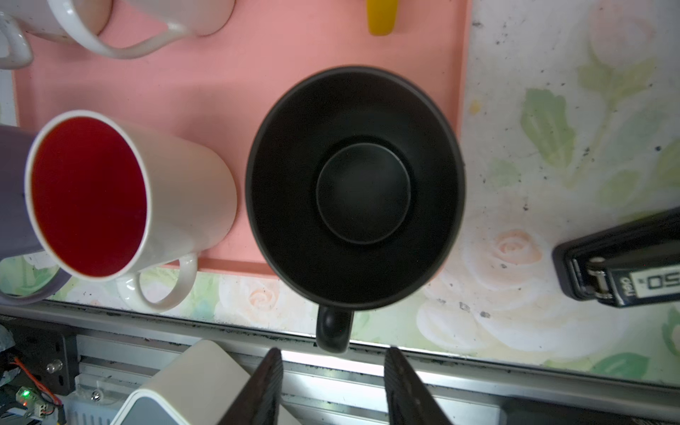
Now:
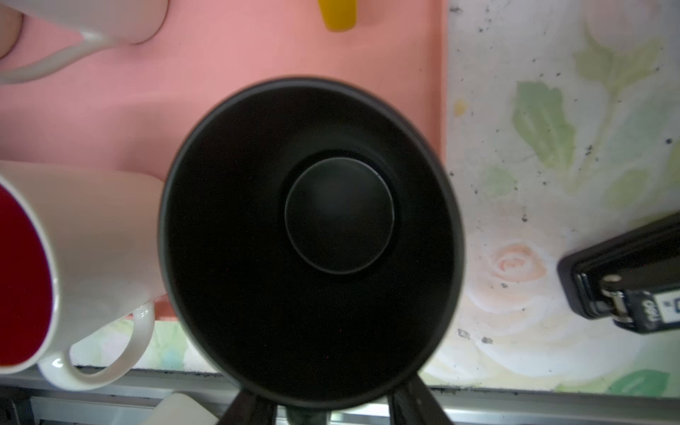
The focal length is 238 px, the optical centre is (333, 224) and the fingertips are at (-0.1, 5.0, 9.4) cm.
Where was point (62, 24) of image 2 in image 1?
[152, 14]
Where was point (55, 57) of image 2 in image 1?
[149, 41]
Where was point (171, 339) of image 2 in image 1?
[205, 291]
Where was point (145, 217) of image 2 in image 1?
[209, 178]
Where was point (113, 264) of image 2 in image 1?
[183, 208]
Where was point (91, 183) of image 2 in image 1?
[170, 142]
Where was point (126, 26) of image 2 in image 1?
[202, 20]
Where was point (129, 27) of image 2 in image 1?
[201, 21]
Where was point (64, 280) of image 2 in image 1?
[154, 214]
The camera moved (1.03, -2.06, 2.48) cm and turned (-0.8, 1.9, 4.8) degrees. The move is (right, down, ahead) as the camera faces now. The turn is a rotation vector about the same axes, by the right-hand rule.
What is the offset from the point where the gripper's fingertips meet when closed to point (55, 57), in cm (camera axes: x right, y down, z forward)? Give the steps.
In image 1: (149, 41)
Lens distortion: small
With the camera's turn undone = (149, 41) rotated by (0.8, -1.9, -4.8) degrees = (118, 47)
Shift in x = 118 - 55 = 63 px
Pixels from centre = 118 - 333 = -215 px
Depth = (focal length * move right - pixels from centre * move ahead) / shift = (238 * 1.03 - (-215) * 2.48) / 63 = (245.14 - (-533.2)) / 63 = 778.34 / 63 = 12.4 cm
Right of the camera ~ -14.4 cm
Down from the camera ~ -8.2 cm
From the fingertips = (right, down, depth) - fingertips = (-14.4, -8.2, 12.4) - (-0.1, 5.0, 9.4) = (-14.3, -13.2, 3.0) cm
Between the fingers? no
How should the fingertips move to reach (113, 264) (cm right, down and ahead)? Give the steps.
In image 1: (183, 208)
Lens distortion: small
With the camera's turn undone = (183, 208) rotated by (0.8, -1.9, -4.8) degrees = (171, 218)
Shift in x = 171 - 113 = 58 px
Pixels from centre = 171 - 333 = -162 px
Depth = (focal length * move right - pixels from centre * move ahead) / shift = (238 * 1.03 - (-162) * 2.48) / 58 = (245.14 - (-401.76)) / 58 = 646.9 / 58 = 11.2 cm
Right of the camera ~ -10.4 cm
Down from the camera ~ 1.7 cm
From the fingertips = (right, down, depth) - fingertips = (-10.4, 1.7, 11.2) - (-0.1, 5.0, 9.4) = (-10.3, -3.3, 1.8) cm
Between the fingers? no
